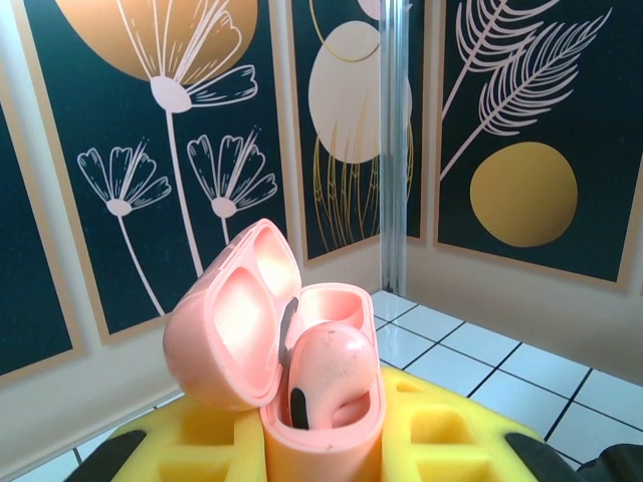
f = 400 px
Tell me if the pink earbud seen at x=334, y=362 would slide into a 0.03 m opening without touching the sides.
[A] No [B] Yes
B

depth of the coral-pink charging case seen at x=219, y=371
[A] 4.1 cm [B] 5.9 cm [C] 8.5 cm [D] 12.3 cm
B

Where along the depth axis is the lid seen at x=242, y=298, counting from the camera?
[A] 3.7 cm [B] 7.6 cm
B

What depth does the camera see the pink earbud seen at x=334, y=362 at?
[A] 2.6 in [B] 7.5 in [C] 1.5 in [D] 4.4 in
A

